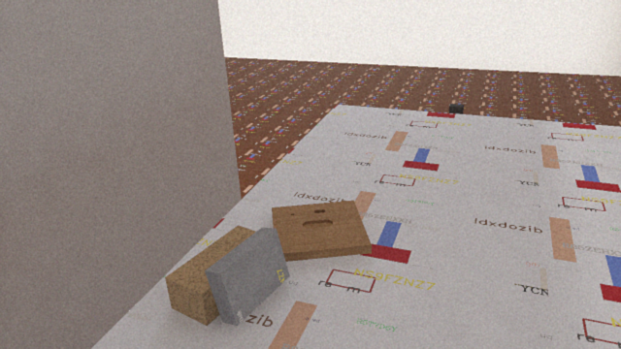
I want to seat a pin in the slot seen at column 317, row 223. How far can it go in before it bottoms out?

around 6mm

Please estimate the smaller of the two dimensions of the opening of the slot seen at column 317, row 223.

around 21mm

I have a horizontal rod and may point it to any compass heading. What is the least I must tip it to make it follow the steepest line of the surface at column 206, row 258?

around 0 degrees

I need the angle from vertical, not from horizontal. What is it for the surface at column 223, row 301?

around 1 degree

